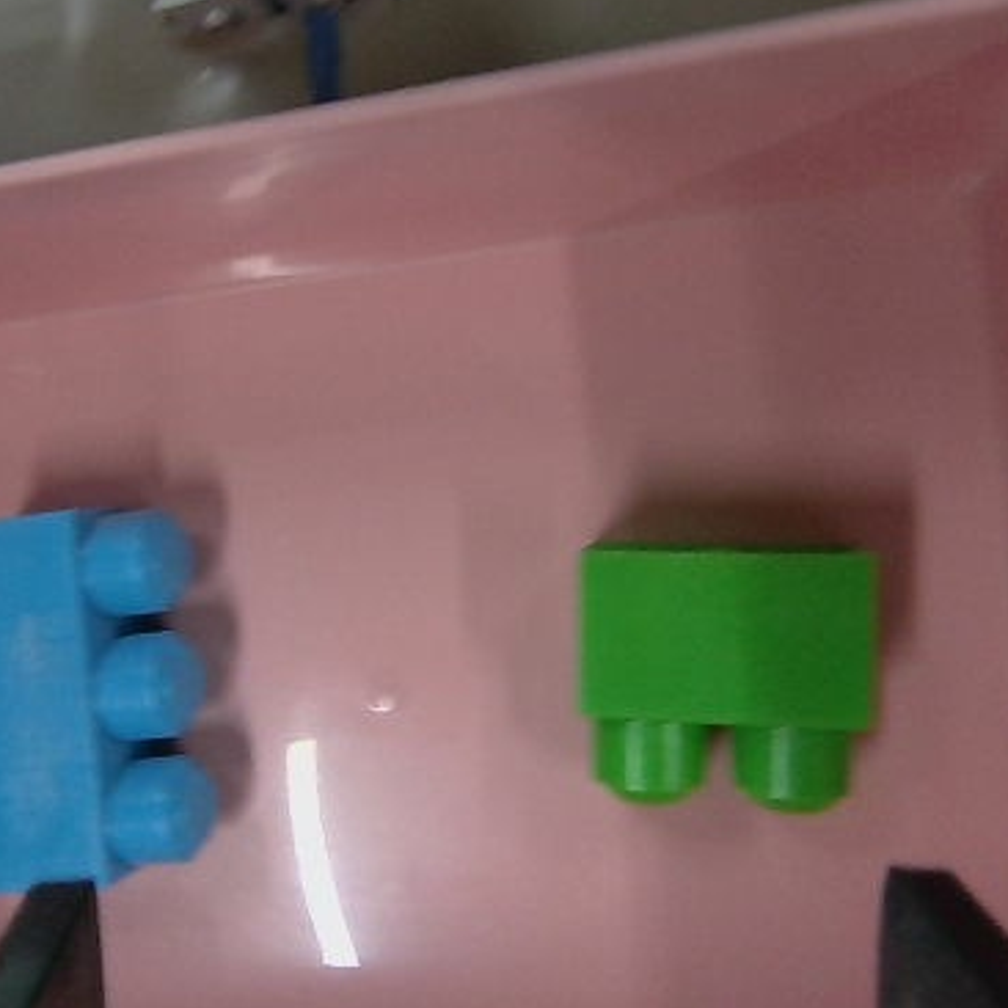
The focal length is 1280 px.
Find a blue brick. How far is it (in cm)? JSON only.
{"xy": [61, 689], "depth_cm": 32.1}
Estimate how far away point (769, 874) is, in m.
0.308
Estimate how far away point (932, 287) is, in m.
0.300
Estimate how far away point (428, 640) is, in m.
0.331
